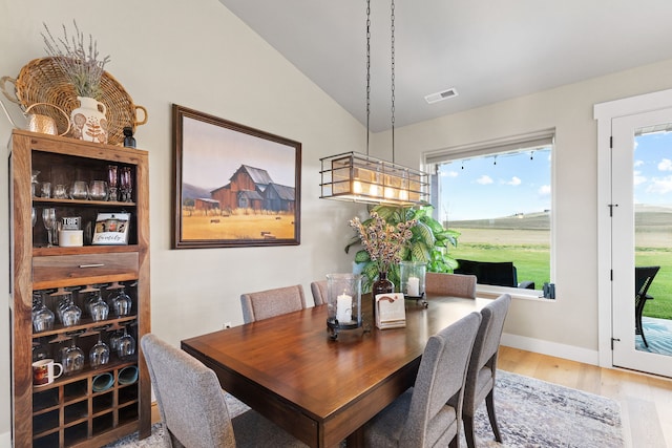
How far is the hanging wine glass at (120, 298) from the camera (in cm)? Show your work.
Opposite edges: (119, 282), (119, 318)
True size ≈ 22.2 cm
Apparent size = 318 − 282 = 36 px
Focal length ≈ 320 px
Distance = focal length × true size ÷ apparent size = 320 × 22.2 ÷ 36 = 197.3 cm
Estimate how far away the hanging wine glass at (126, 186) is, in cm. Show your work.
Opposite edges: (127, 166), (126, 202)
True size ≈ 23.0 cm
Apparent size = √((127 − 126)² + (202 − 166)²) = 36 px
Distance = focal length × true size ÷ apparent size = 320 × 23.0 ÷ 36 = 204.4 cm
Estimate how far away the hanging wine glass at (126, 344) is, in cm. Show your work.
Opposite edges: (124, 326), (124, 357)
True size ≈ 20.0 cm
Apparent size = 357 − 326 = 31 px
Distance = focal length × true size ÷ apparent size = 320 × 20.0 ÷ 31 = 206.5 cm
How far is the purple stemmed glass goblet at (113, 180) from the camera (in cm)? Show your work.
Opposite edges: (112, 164), (113, 201)
True size ≈ 23.0 cm
Apparent size = √((113 − 112)² + (201 − 164)²) = 37 px
Distance = focal length × true size ÷ apparent size = 320 × 23.0 ÷ 37 = 198.9 cm
